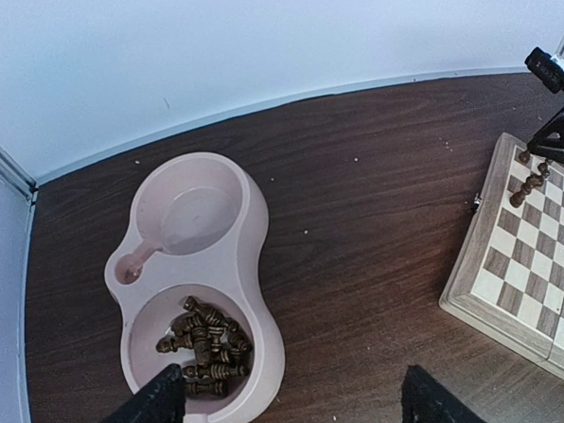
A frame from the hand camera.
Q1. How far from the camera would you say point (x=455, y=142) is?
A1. 40.9 cm

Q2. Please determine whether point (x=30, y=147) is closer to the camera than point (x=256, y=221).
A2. no

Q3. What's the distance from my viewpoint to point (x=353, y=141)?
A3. 42.0 cm

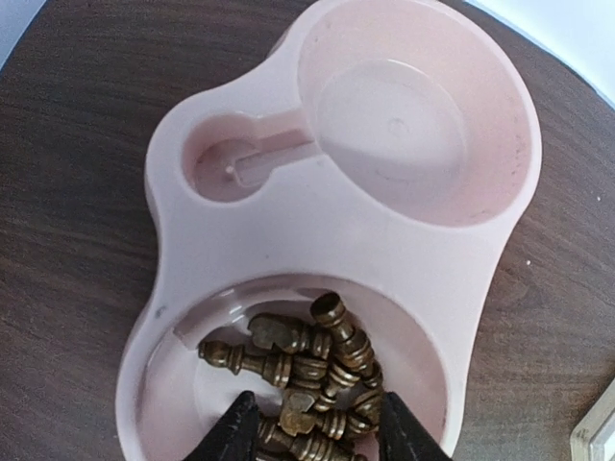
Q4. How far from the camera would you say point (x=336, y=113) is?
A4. 16.2 cm

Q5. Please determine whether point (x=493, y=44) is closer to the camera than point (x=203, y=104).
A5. no

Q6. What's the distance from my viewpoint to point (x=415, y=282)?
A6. 11.4 cm

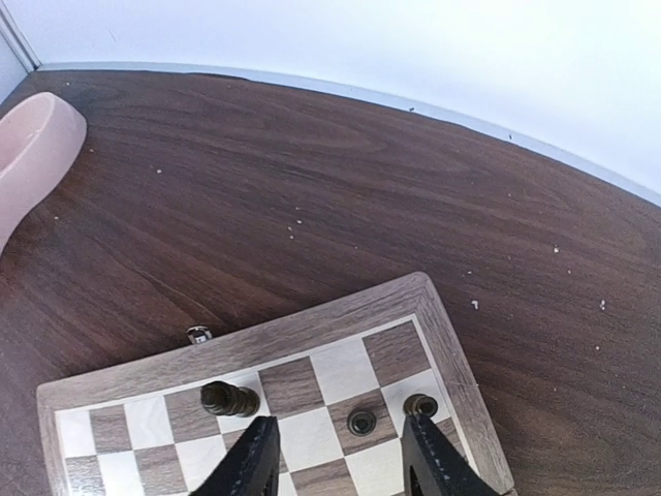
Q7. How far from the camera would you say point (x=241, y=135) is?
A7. 29.6 cm

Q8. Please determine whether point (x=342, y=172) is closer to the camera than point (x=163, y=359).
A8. no

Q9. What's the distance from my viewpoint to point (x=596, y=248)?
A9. 23.6 cm

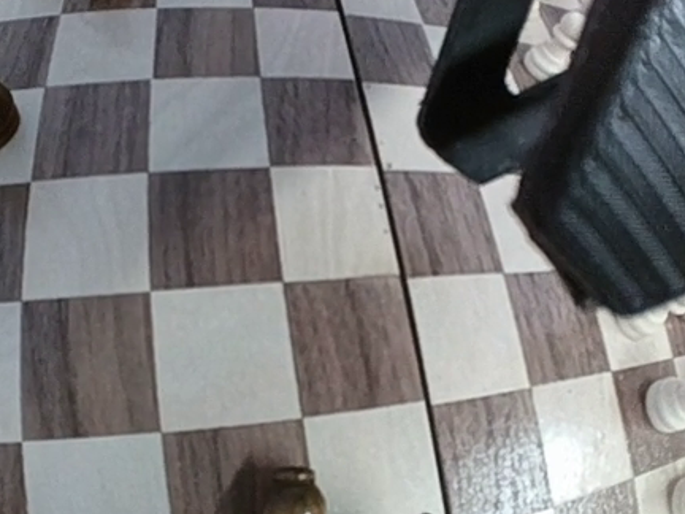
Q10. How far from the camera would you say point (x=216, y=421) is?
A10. 10.3 cm

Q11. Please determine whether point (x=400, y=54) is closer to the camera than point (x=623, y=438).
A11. no

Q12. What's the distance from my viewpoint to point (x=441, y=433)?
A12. 11.4 cm

